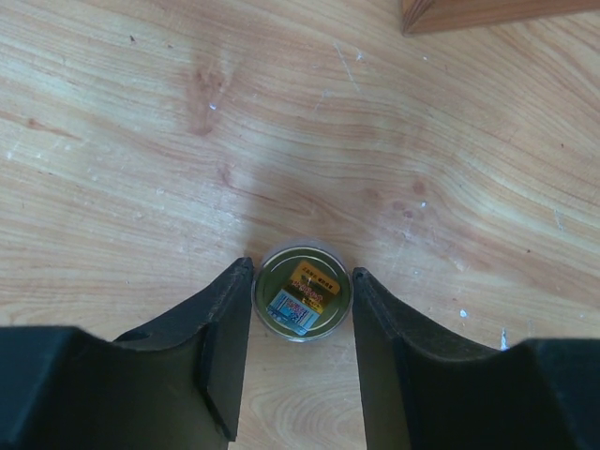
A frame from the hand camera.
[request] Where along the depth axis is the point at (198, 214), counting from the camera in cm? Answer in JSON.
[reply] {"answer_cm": 14.8}
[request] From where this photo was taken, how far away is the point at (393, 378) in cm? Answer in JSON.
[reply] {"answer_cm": 8.0}
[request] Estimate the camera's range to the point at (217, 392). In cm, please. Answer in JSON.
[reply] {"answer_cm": 8.9}
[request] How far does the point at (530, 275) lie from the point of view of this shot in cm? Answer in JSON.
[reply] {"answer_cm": 15.5}
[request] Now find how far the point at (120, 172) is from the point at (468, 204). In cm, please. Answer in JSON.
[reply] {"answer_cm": 14.1}
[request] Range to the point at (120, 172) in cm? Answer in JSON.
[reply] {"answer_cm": 14.5}
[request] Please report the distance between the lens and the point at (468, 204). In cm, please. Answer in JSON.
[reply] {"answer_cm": 15.0}
